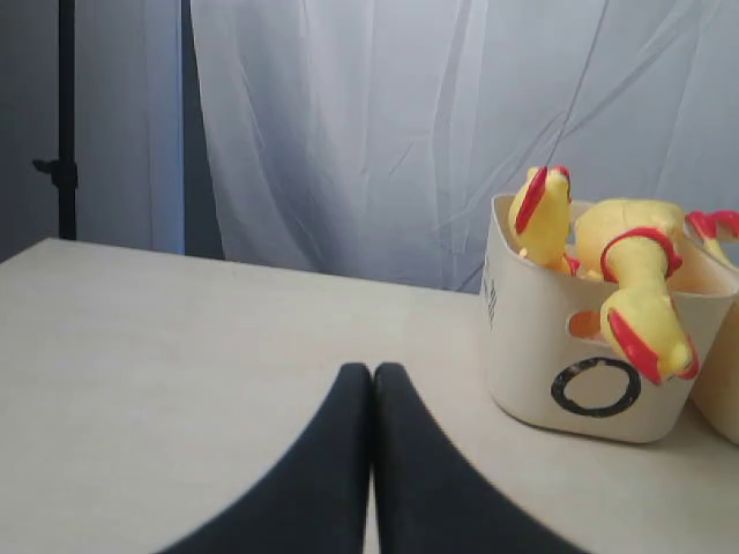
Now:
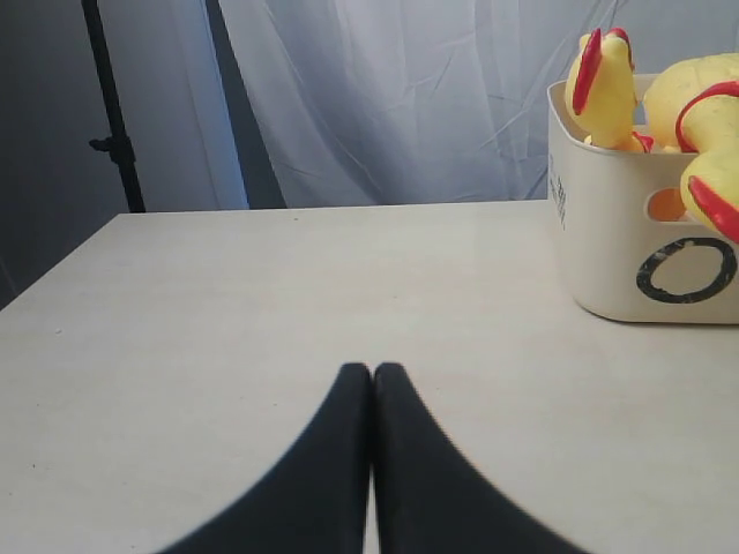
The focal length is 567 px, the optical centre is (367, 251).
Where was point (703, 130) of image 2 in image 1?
[624, 266]
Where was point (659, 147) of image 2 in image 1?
[584, 270]
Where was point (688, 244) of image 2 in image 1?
[600, 363]
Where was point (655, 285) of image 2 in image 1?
[567, 396]
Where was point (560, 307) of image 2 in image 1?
[479, 404]
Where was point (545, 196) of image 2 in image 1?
[476, 292]
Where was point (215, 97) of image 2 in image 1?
[172, 140]
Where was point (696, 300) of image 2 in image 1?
[602, 416]
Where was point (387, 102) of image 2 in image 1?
[342, 178]
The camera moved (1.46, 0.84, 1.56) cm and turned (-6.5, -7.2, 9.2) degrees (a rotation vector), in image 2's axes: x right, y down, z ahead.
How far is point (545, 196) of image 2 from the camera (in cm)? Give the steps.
In image 1: (476, 292)
Lens distortion: small
With the camera's turn undone = (476, 292) rotated by (6.5, 7.2, -9.2) degrees = (552, 204)
Disparity in y = 204 - 196 = 8 px, too small to triangulate
Depth by eye ≈ 82.4 cm
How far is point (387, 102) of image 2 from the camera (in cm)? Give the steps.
In image 1: (342, 178)
Lens distortion: small
With the camera's turn undone = (342, 178) rotated by (6.5, 7.2, -9.2) degrees = (396, 111)
Disparity in x = 396 - 387 = 9 px, too small to triangulate
Depth by eye ≈ 81.9 cm
